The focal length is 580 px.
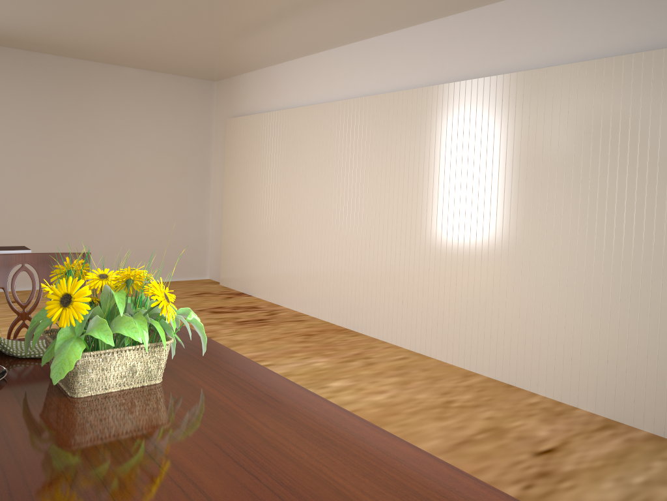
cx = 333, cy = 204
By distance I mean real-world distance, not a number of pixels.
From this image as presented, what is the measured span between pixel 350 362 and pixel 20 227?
3.97 metres

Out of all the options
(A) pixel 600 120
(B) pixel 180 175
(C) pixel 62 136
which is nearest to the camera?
(A) pixel 600 120

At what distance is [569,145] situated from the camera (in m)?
3.31

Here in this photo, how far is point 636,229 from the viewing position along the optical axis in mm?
3006

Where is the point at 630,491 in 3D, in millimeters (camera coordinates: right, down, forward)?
(1195, 1155, 2320)

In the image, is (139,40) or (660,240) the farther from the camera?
(139,40)

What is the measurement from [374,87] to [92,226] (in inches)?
141

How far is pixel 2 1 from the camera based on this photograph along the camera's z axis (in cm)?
427

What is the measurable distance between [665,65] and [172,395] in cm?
290

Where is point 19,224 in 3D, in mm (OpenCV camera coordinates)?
(-3223, 209, 5904)

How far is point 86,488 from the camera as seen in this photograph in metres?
0.73

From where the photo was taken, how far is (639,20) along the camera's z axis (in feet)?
10.1

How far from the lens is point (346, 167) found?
4.94m

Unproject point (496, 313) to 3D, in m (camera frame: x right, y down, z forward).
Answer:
(1.04, 0.70, 3.69)

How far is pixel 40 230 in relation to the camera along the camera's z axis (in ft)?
19.8

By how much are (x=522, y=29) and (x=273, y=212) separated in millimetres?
3097

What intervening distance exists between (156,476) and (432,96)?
371 centimetres

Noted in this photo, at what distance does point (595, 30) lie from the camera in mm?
3278

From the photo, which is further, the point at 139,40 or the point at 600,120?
the point at 139,40

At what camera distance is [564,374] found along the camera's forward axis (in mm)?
3306

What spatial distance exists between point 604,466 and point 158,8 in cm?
401

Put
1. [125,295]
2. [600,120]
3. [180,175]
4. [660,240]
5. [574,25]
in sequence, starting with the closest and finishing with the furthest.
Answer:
[125,295] < [660,240] < [600,120] < [574,25] < [180,175]

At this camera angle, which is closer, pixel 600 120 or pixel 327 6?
pixel 600 120
